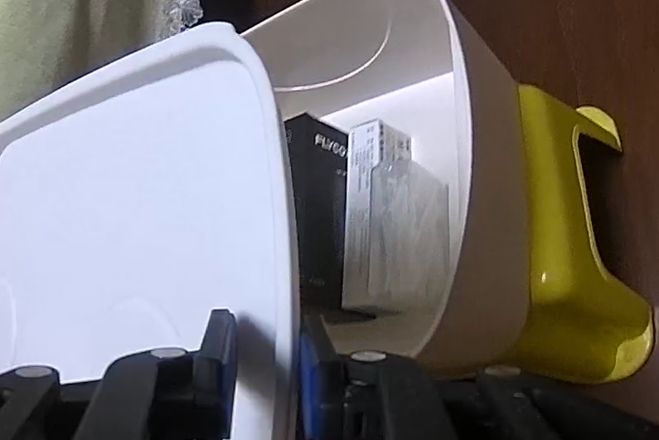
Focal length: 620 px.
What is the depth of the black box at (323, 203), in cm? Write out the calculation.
True span ≈ 12.7 cm
Endpoints: (315, 119), (334, 311)
Span in the image = √((334 - 315)² + (311 - 119)²) = 193 px
Depth = focal length · true span / span in the image = 620 · 12.7 / 193 = 40.8 cm
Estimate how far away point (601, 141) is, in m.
0.44
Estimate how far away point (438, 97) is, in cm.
42.9
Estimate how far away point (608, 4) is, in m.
0.52
